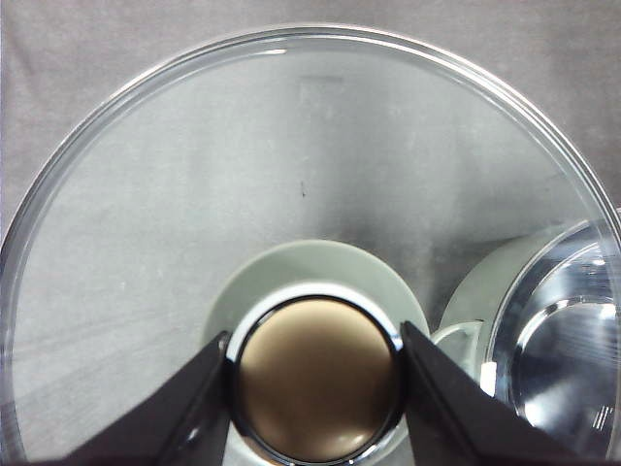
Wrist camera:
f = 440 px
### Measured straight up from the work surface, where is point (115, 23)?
Roughly 0.0 inches.

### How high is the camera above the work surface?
Roughly 16.4 inches.

